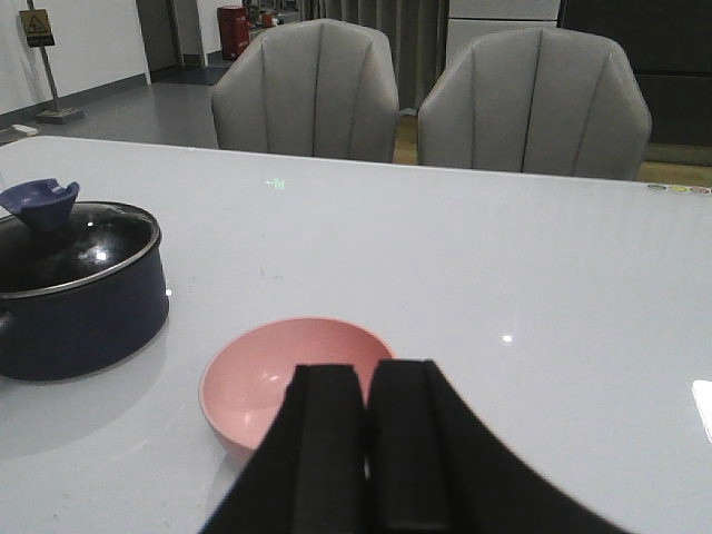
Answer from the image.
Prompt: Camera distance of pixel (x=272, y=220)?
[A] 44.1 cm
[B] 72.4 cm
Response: B

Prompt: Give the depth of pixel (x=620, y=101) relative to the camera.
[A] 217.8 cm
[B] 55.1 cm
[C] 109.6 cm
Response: C

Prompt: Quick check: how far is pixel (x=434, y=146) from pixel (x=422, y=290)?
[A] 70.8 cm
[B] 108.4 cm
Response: A

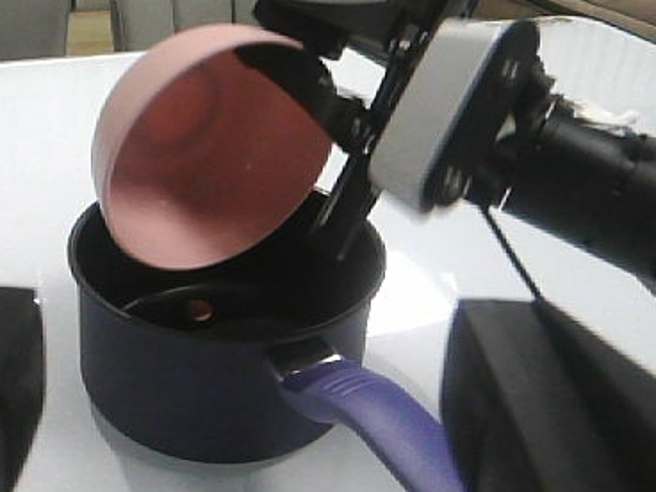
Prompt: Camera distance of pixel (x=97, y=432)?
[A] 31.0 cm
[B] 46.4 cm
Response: B

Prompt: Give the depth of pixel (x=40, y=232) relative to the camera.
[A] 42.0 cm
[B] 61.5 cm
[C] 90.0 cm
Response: B

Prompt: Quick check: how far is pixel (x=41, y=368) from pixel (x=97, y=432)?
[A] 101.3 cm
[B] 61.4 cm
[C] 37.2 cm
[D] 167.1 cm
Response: C

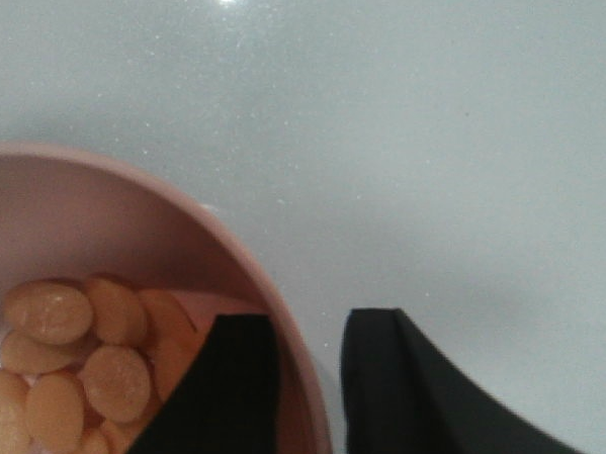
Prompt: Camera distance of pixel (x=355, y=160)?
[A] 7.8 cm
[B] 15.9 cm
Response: B

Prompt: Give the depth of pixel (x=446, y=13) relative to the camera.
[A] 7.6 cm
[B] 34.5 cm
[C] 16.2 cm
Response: C

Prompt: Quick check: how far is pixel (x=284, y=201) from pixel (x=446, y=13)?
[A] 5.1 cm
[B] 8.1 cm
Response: B

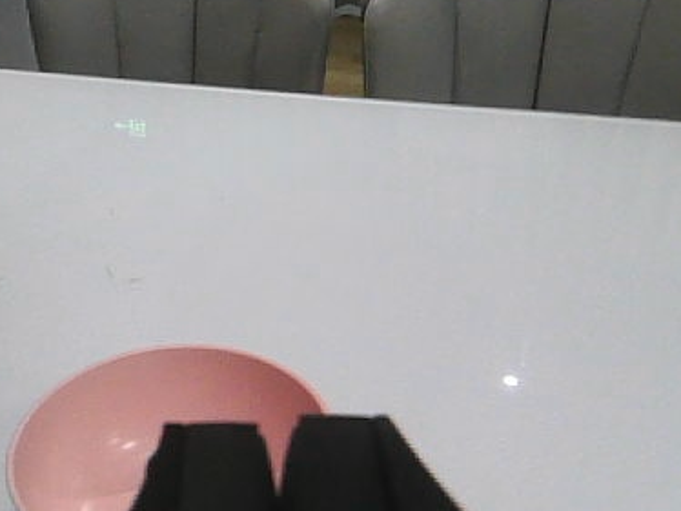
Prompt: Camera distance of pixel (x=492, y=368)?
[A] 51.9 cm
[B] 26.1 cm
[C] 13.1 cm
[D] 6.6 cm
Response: A

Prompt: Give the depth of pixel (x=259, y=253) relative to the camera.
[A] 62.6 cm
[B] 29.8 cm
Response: A

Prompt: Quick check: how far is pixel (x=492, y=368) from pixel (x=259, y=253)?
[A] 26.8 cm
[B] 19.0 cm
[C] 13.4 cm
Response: B

